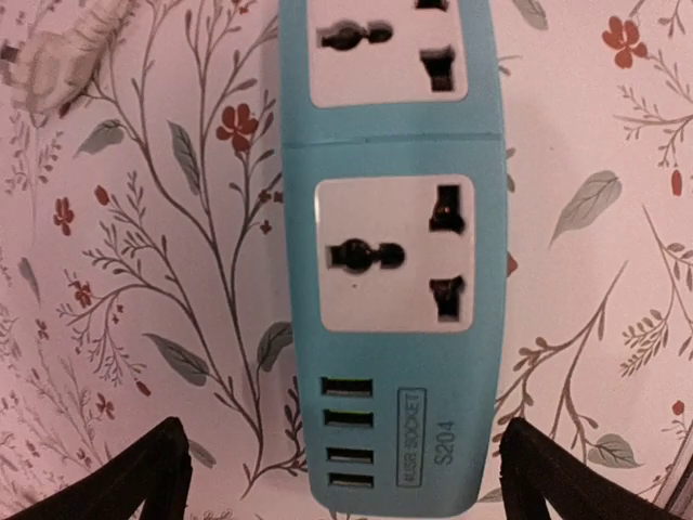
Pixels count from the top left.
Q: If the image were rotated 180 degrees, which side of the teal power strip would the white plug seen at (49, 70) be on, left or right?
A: right
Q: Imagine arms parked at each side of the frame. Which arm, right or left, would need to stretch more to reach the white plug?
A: right
